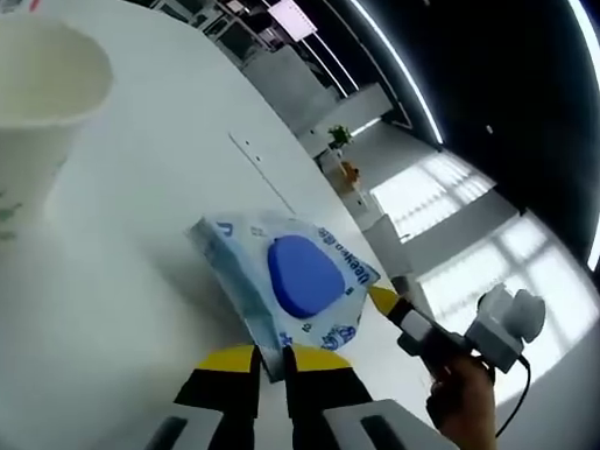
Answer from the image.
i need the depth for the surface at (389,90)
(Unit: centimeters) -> Roughly 455.3cm from the viewpoint.
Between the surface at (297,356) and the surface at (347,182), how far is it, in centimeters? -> It comes to 331.4cm.
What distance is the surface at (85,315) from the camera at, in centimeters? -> 8.1cm, roughly.
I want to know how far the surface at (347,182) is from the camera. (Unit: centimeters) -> 328.4cm or so.
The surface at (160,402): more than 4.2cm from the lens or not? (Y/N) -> Y
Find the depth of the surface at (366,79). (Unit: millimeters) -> Estimated at 4815mm.
